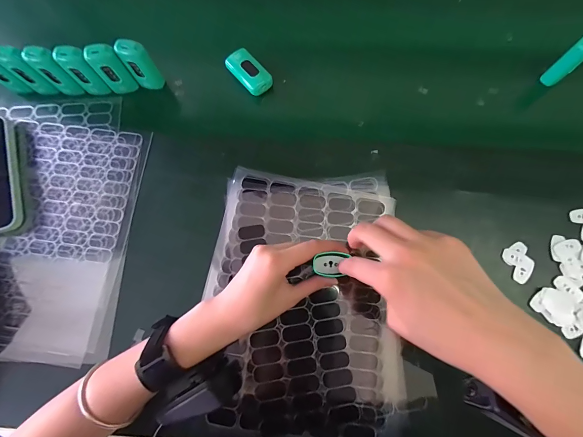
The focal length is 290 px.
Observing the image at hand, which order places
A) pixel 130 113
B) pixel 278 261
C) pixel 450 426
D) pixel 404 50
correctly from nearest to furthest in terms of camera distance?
pixel 278 261 < pixel 450 426 < pixel 130 113 < pixel 404 50

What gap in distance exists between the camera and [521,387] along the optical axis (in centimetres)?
17.3

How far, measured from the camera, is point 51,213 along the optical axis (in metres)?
0.372

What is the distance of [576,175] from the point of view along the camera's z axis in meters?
0.345

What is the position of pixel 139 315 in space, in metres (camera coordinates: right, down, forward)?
(-0.186, 0.119, 0.373)

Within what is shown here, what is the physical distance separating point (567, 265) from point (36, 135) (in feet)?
2.190

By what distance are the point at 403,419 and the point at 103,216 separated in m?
0.409

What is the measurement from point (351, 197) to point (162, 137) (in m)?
0.253

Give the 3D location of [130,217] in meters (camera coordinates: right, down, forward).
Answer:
(-0.196, -0.002, 0.368)

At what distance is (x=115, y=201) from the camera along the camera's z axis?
371 mm

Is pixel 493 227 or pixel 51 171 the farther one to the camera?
pixel 51 171

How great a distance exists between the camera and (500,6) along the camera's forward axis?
16.27 inches

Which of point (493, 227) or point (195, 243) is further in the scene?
point (195, 243)

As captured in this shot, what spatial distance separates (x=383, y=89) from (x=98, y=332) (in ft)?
1.819

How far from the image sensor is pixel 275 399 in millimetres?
306

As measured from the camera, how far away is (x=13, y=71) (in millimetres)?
373

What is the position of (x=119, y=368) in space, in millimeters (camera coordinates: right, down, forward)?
(-163, 143, 291)

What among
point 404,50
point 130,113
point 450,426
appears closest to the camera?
point 450,426

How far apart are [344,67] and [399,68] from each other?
0.094m

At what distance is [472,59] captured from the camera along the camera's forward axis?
45.3 cm

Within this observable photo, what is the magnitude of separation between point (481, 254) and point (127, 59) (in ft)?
1.608

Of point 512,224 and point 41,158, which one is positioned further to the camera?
point 41,158

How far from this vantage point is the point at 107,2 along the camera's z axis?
0.796 metres
